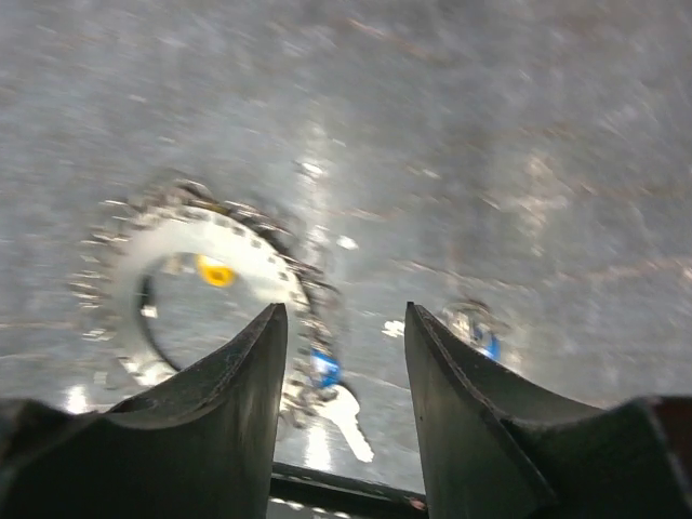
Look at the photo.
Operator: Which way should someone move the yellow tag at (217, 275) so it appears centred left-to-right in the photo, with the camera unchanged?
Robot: right
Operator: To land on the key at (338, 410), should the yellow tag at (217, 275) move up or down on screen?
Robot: down
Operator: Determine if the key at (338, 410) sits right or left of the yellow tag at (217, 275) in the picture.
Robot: right
